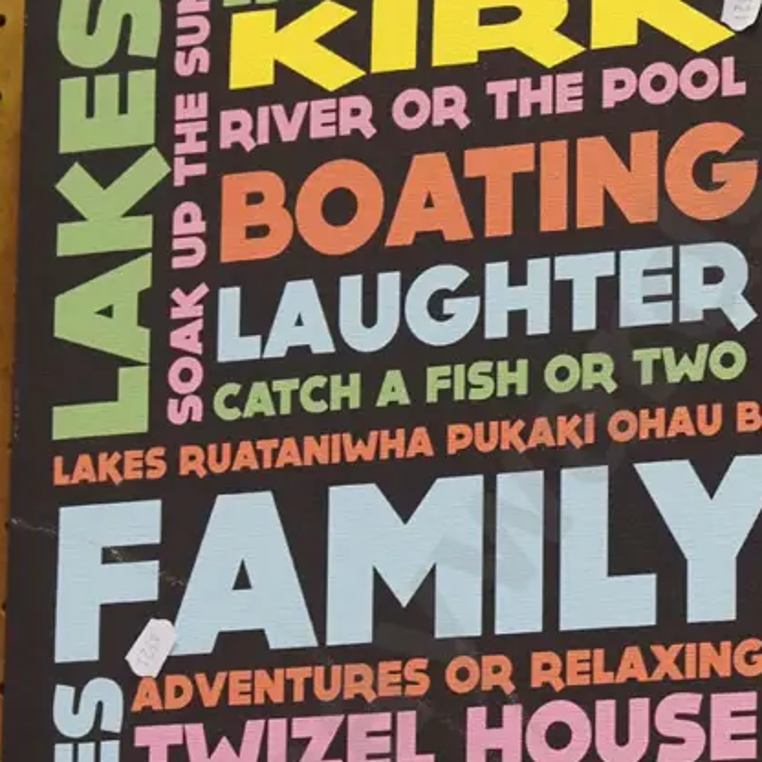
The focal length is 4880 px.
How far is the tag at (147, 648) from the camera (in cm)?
195.4
